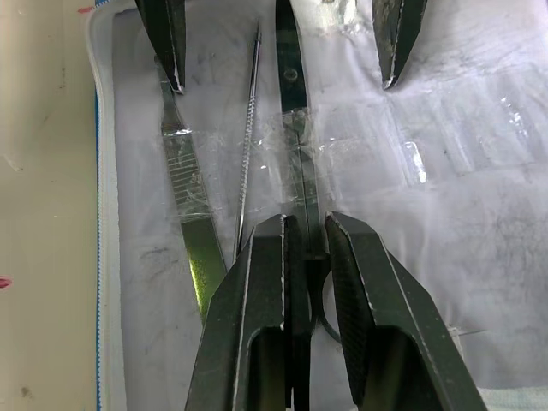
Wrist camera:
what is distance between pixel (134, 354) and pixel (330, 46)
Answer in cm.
12.9
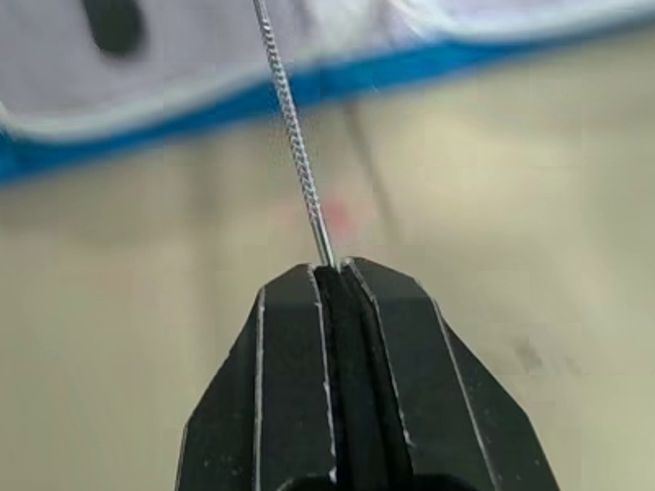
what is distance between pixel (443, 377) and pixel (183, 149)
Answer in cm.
9.0
